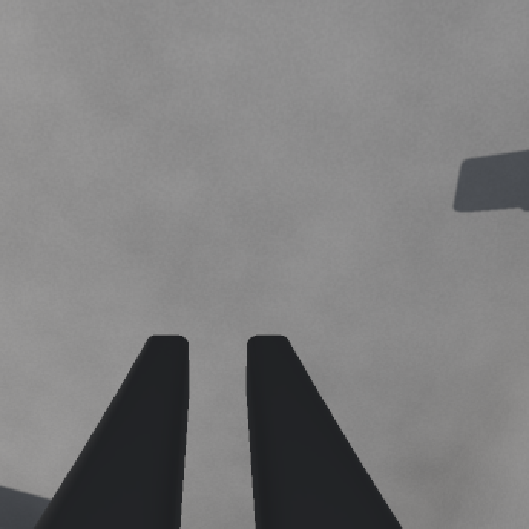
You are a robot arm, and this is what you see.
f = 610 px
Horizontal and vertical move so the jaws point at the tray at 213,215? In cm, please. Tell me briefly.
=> 0.1 cm to the left and 0.0 cm up, then it's aligned.
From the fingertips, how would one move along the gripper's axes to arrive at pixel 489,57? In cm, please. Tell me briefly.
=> That's 6.2 cm to the right, 4.0 cm up and 6.1 cm forward.
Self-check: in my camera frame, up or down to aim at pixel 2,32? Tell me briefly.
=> Looks like up.
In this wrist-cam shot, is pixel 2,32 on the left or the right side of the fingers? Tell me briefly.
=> The answer is left.
